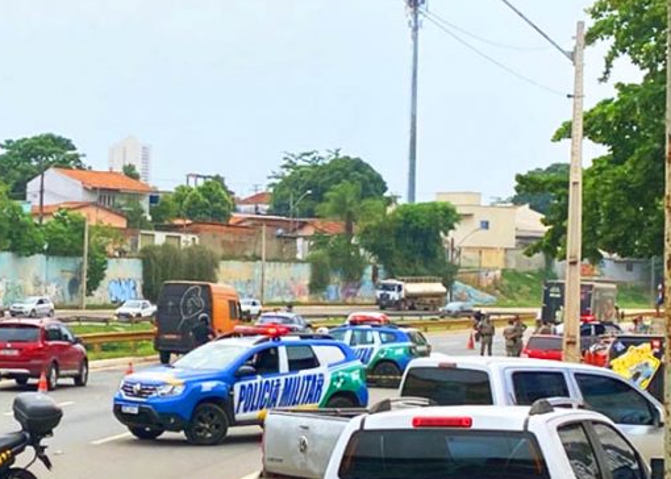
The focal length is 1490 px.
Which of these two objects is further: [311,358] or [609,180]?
[609,180]

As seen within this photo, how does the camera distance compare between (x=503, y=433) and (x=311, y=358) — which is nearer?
(x=503, y=433)

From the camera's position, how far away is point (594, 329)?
4419 cm

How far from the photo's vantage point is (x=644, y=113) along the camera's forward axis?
36.0m

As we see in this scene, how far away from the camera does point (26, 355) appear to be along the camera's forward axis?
3272 cm

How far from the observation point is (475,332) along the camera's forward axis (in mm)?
48812

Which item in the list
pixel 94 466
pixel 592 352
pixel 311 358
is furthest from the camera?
pixel 592 352

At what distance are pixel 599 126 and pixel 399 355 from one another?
7719 mm

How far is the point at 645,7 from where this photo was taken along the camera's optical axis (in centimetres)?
3701

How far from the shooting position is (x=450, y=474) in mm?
9005

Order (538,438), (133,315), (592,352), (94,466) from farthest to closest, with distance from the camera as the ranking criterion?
(133,315), (592,352), (94,466), (538,438)

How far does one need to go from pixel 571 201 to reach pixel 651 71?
10671 mm

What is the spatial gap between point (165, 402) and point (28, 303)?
4965 centimetres

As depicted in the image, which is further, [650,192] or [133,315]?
[133,315]

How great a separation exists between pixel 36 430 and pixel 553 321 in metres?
58.4

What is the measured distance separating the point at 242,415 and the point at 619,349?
880 centimetres

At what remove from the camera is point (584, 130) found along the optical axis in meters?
38.8

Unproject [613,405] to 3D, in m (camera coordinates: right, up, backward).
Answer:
(2.93, -1.75, -15.77)

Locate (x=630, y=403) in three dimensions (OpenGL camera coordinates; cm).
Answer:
(310, -172, -1573)

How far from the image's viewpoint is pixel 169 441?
2299 centimetres

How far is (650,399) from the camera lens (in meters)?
15.8

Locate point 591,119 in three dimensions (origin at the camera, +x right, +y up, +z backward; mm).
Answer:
(6586, 3098, -38648)

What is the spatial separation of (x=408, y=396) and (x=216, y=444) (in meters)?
7.67
